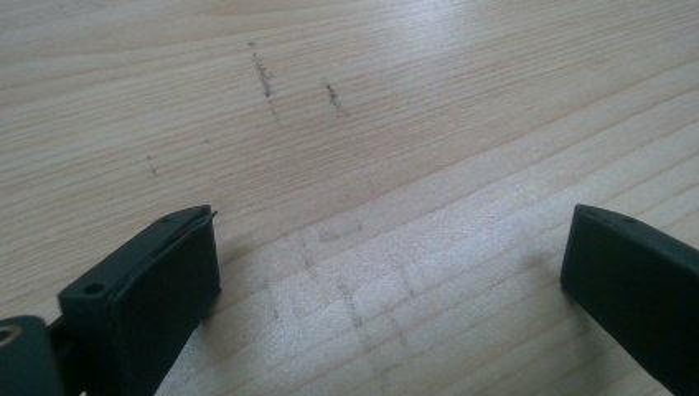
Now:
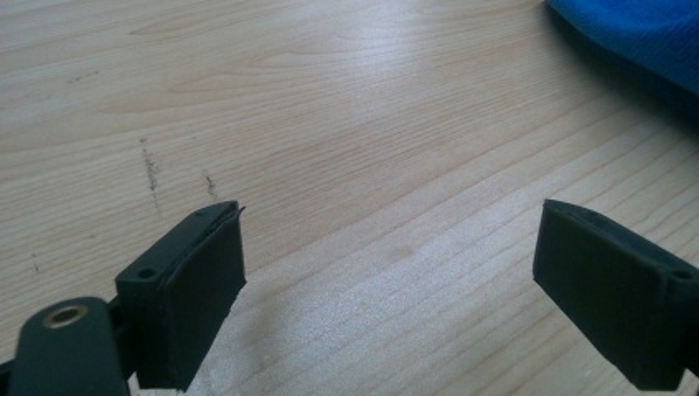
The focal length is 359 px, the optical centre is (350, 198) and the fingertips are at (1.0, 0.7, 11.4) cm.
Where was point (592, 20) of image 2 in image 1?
out of view
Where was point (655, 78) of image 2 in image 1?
out of view
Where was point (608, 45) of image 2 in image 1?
out of view
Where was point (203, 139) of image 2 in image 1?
[319, 45]
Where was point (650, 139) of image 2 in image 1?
out of view
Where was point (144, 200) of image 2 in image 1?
[259, 107]
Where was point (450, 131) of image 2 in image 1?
[610, 48]
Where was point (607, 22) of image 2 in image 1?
out of view
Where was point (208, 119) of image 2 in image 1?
[322, 24]
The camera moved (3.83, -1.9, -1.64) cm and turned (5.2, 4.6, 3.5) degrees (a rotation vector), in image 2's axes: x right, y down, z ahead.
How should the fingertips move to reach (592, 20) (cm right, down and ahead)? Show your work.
In image 1: out of view, so can't triangulate
Estimated depth ≈ 17.7 cm
Right of the camera ≈ 12.1 cm
Down from the camera ≈ -8.8 cm
From the fingertips = (right, down, depth) - fingertips = (12.1, -8.8, 17.7) - (1.0, 0.7, 11.4) = (11.1, -9.5, 6.3) cm
Between the fingers? no
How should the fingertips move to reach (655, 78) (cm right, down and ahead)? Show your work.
In image 1: out of view, so can't triangulate
Estimated depth ≈ 17.4 cm
Right of the camera ≈ 15.0 cm
Down from the camera ≈ -5.9 cm
From the fingertips = (right, down, depth) - fingertips = (15.0, -5.9, 17.4) - (1.0, 0.7, 11.4) = (14.0, -6.6, 6.0) cm
Between the fingers? no
